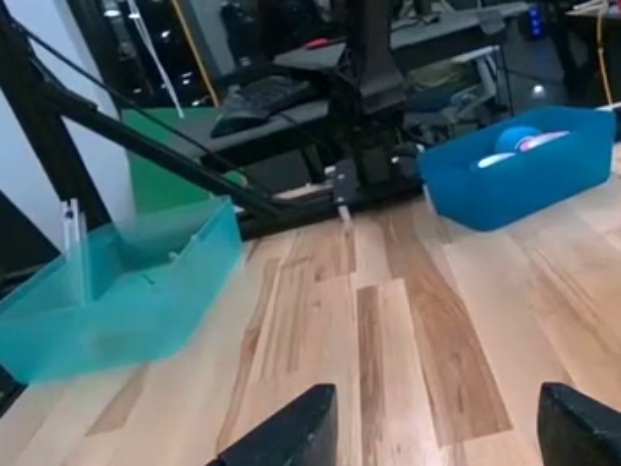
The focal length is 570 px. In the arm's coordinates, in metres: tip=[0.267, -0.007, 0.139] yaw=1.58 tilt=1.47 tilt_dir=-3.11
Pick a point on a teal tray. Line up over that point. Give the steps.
Teal tray: at (108, 308)
Where the gripper would land: below the image
Error right in the image ≈ -0.279 m
Error up in the image ≈ 0.343 m
Image right, in the arm's axes = (cos(yaw), sin(yaw)) = (cos(1.58), sin(1.58)) = (-0.009, 1.000)
Image up, in the arm's axes = (-sin(yaw), cos(yaw)) = (-1.000, -0.009)
Move = error right × image right + error up × image up = -0.279 × (-0.009, 1.000) + 0.343 × (-1.000, -0.009) = (-0.340, -0.282) m
Goal = tip + move = (0.267, -0.007) + (-0.340, -0.282) = (-0.073, -0.289) m
Distance to move = √((-0.340)² + (-0.282)²) = 0.442 m
Lined up to begin with (within 0.02 m)? 0.442 ≥ 0.02, so no
